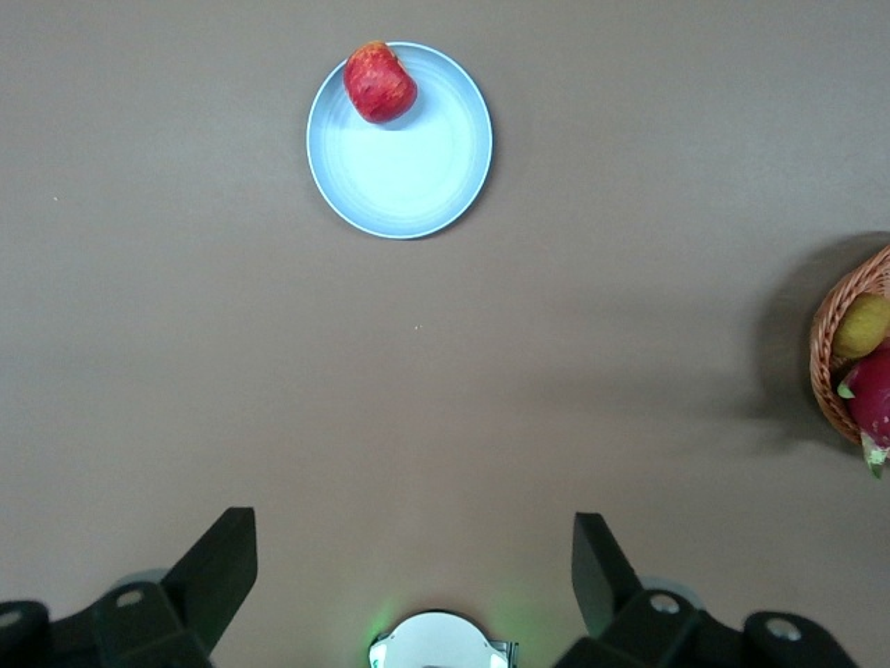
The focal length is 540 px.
What would the coordinates of the apple be in the camera's reference frame (x right, y up, z backward), in centimetres?
Answer: (-6.5, 24.0, -51.6)
